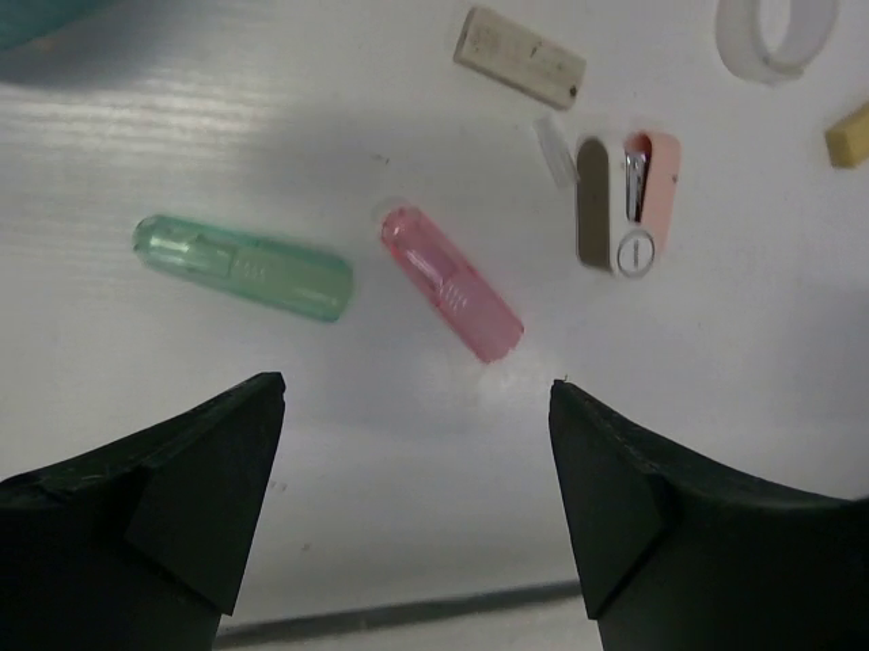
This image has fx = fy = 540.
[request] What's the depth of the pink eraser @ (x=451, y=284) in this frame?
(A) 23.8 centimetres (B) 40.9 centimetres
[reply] (A) 23.8 centimetres
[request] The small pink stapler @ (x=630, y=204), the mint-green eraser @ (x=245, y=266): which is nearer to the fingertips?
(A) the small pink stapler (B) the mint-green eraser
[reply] (B) the mint-green eraser
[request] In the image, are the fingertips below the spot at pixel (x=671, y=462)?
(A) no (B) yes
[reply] (A) no
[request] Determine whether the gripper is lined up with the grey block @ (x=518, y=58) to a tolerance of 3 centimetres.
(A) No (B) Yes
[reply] (A) No
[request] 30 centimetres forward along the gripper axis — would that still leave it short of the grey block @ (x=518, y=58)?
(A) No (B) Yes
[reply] (A) No
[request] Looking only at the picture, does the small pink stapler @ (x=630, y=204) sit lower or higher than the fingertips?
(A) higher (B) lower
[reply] (A) higher
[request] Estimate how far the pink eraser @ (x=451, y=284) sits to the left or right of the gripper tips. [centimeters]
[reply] 1.3 centimetres to the right
